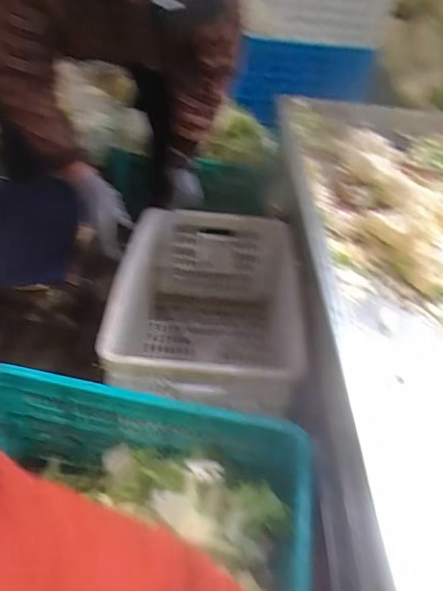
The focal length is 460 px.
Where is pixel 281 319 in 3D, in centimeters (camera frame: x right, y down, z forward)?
(14.6, 5.9, 113.8)

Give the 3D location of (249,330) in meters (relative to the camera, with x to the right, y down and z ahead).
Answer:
(0.073, 0.090, 1.207)

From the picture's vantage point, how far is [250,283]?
3.991 ft

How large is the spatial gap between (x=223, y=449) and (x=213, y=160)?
917 millimetres

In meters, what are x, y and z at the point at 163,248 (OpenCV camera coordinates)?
(-0.147, -0.120, 1.184)

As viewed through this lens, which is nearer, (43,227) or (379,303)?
(379,303)

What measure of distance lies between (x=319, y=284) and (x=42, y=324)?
70.8 centimetres

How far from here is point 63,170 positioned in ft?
3.240

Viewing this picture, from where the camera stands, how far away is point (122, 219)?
0.965m

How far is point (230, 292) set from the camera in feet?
4.061

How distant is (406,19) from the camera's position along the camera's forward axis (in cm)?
159.9

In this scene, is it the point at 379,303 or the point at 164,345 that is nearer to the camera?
the point at 379,303

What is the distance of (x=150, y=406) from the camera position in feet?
2.307

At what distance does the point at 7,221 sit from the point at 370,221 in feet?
2.820

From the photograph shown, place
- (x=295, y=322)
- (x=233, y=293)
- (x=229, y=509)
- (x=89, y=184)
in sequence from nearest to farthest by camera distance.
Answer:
(x=229, y=509) < (x=89, y=184) < (x=295, y=322) < (x=233, y=293)

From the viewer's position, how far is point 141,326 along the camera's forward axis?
116.2cm

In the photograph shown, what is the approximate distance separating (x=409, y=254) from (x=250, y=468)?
45.2 centimetres

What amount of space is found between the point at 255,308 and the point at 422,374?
24.03 inches

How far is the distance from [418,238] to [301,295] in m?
0.328

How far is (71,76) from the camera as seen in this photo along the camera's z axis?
5.386ft

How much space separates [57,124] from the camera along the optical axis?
0.939 m

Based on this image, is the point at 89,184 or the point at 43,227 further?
the point at 43,227

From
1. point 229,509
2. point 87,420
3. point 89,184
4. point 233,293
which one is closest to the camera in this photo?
point 229,509
